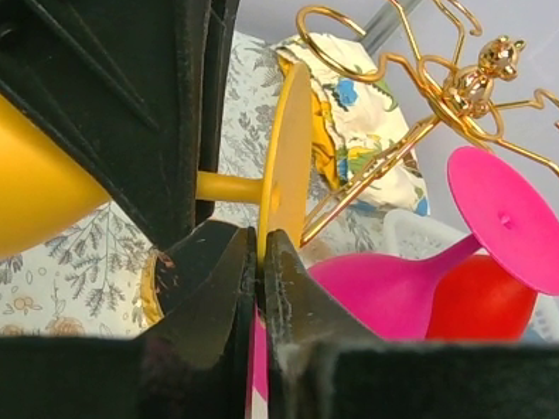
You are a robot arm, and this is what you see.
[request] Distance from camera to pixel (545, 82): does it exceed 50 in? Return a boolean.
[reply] False
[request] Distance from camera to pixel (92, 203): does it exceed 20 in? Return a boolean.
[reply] False
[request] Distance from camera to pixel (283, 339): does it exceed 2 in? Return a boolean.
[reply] True
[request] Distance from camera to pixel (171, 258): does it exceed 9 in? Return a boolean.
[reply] True
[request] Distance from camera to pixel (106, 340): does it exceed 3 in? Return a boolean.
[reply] False
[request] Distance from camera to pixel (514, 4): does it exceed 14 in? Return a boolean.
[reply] True
